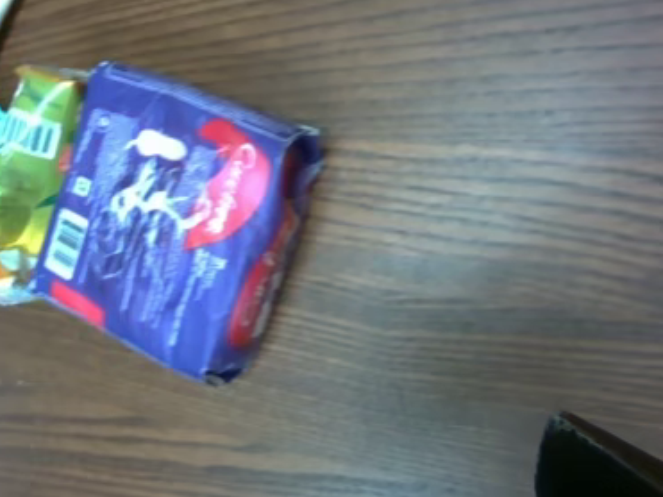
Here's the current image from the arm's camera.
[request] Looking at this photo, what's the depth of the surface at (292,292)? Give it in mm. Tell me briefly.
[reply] The camera is separated from the surface at (292,292) by 307 millimetres.
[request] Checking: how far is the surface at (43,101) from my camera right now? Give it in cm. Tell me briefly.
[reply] The surface at (43,101) sits 27.7 centimetres from the camera.
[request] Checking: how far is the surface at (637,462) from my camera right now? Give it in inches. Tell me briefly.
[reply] Relative to the camera, the surface at (637,462) sits at a depth of 3.2 inches.
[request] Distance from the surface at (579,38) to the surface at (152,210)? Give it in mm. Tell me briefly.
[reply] A string stretched from the surface at (152,210) to the surface at (579,38) would measure 208 millimetres.
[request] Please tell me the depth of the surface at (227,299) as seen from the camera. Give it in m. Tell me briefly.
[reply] The depth of the surface at (227,299) is 0.253 metres.
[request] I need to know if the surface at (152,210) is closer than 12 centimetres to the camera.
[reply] no
